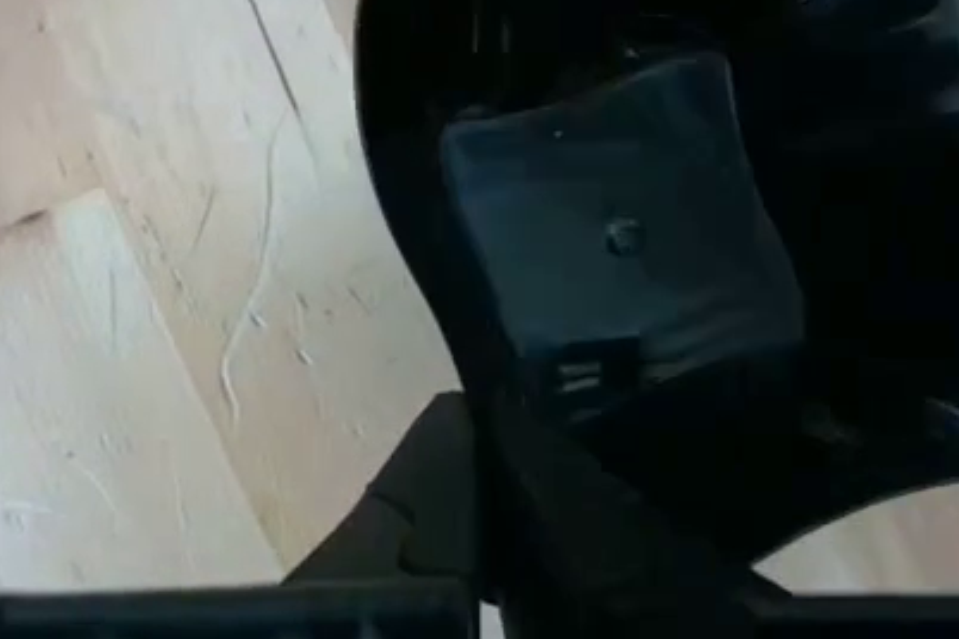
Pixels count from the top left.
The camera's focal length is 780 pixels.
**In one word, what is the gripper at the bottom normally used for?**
Grasping

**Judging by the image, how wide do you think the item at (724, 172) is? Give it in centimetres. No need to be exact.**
5

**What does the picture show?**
A dark gripper is at a glossy black, curved-edged object with a dark grey, roughly square piece on it, above a scratched pale wooden surface.

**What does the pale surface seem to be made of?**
Light-coloured wood

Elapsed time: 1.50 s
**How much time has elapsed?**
1.50 s

